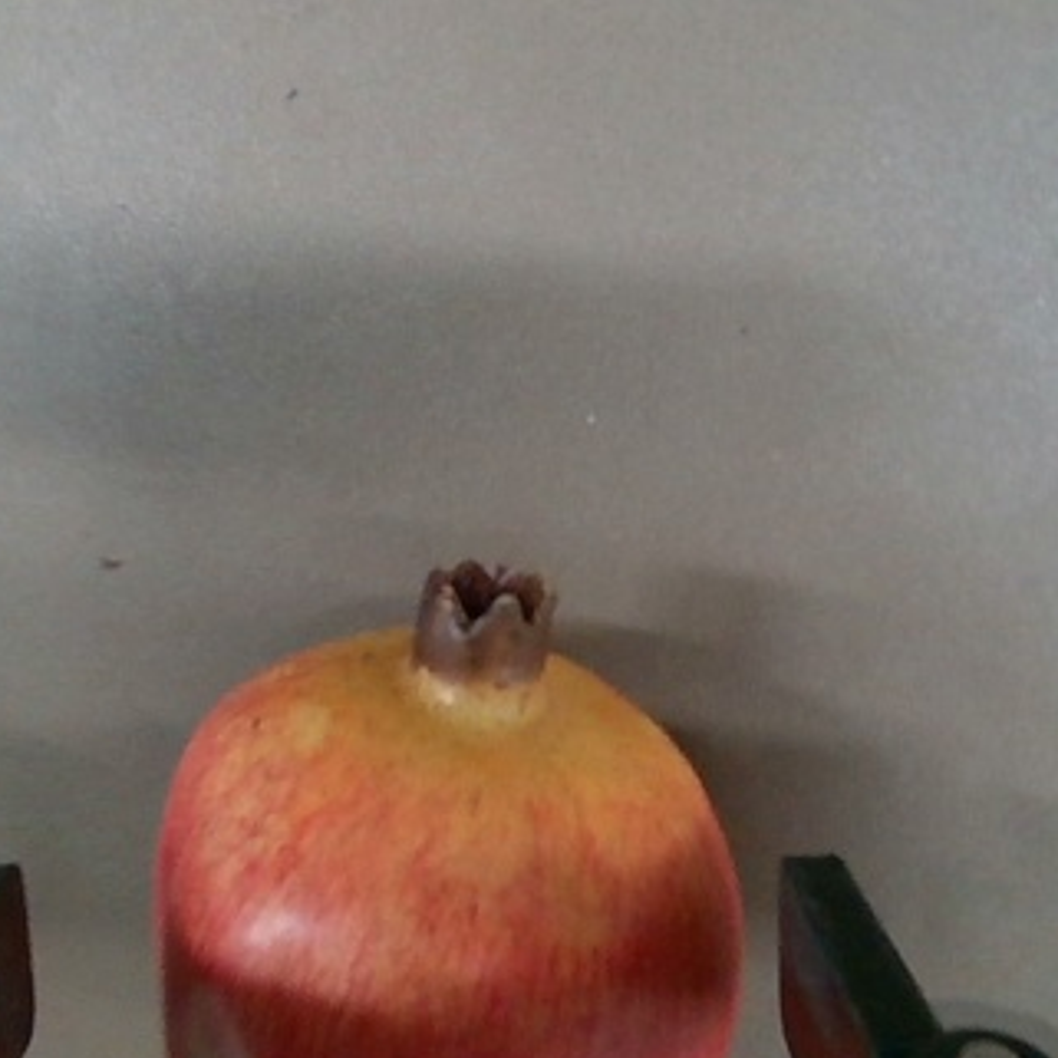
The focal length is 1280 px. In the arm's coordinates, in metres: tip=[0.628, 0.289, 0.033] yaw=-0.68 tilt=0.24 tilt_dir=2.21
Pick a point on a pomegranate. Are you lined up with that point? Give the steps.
Pomegranate: at (446, 947)
Spot straight below the gripper: (405, 888)
Gap right in the image ≈ 0.014 m
Gap up in the image ≈ 0.008 m (as if seen from straight overhead; perspective puts the point's pixel below the landing spot)
Image right, in the arm's axes = (cos(yaw), sin(yaw)) = (cos(-0.68), sin(-0.68)) = (0.778, -0.629)
Image up, in the arm's axes = (-sin(yaw), cos(yaw)) = (0.629, 0.778)
Move = gap right × image right + gap up × image up = 0.014 × (0.778, -0.629) + 0.008 × (0.629, 0.778) = (0.016, -0.003) m
Goal = tip + move = (0.628, 0.289) + (0.016, -0.003) = (0.644, 0.286) m
Distance to move = √(0.016² + (-0.003)²) = 0.016 m
Lined up (within 0.02 m)? 0.016 < 0.02, so yes
